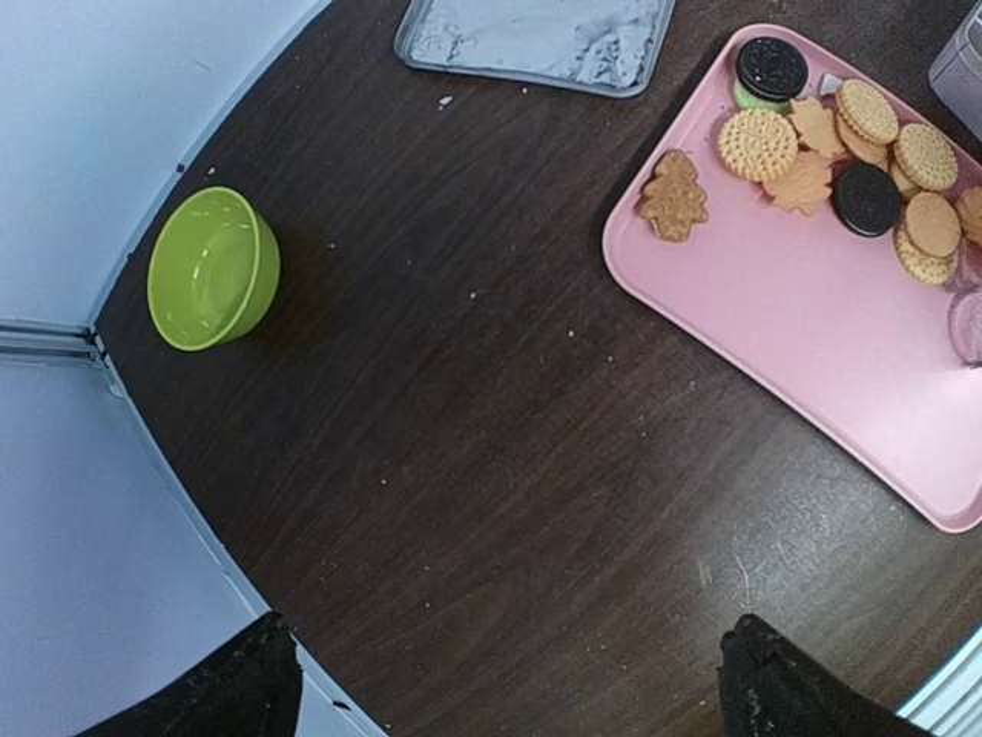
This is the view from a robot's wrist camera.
If this photo were cut into a left photo and a right photo, which one, left or right, would the pink tray at (806, 303) mostly be missing from?
1. right
2. left
=> 2
Which half of the photo could you skip when looking for the lime-green bowl at (212, 280), right or left?
1. left
2. right
=> 2
If every pixel's x were replaced by width minus x, which side would the pink tray at (806, 303) land on, right or left?
1. right
2. left
=> 2
